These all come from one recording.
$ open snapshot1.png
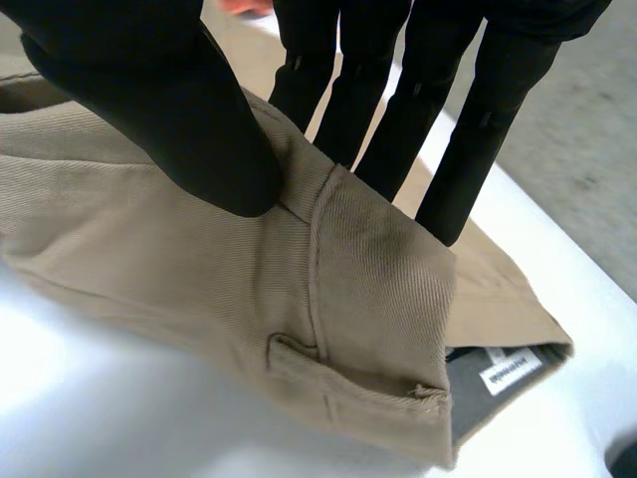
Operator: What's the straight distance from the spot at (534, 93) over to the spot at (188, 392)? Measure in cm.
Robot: Approx. 65.5 centimetres.
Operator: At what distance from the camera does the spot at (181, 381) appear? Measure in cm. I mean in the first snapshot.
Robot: Approx. 19.9 centimetres.
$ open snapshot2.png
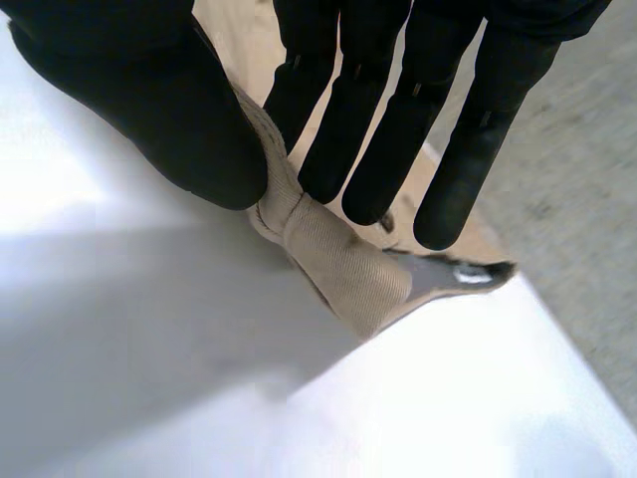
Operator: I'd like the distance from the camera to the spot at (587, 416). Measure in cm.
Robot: Approx. 39.4 centimetres.
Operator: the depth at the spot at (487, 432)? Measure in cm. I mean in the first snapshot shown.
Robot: Approx. 26.2 centimetres.
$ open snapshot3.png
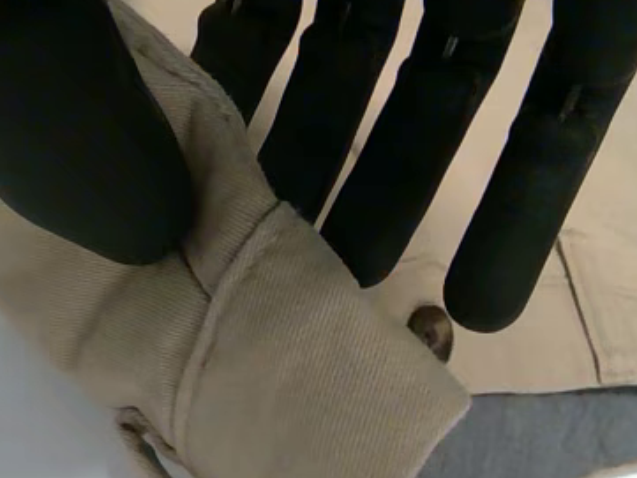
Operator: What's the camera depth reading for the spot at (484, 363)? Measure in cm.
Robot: Approx. 23.6 centimetres.
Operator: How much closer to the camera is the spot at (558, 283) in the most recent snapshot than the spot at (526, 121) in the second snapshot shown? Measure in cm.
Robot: 26.7 centimetres.
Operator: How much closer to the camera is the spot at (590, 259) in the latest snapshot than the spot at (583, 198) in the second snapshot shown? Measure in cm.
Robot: 21.6 centimetres.
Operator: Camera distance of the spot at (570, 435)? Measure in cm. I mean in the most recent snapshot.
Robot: Approx. 24.2 centimetres.
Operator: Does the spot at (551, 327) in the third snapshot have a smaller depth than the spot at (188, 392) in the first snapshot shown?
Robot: No.
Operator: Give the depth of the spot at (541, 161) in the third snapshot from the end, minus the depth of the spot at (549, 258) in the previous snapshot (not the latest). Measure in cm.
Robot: 8.7 centimetres.
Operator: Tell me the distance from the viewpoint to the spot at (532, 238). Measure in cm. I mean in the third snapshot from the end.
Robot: Approx. 53.8 centimetres.
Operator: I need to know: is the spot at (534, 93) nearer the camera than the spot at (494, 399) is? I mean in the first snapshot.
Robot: No.
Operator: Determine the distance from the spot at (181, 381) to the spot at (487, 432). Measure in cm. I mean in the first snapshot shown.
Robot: Approx. 20.3 centimetres.
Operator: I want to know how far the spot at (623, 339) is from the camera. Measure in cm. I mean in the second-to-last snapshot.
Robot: Approx. 49.7 centimetres.
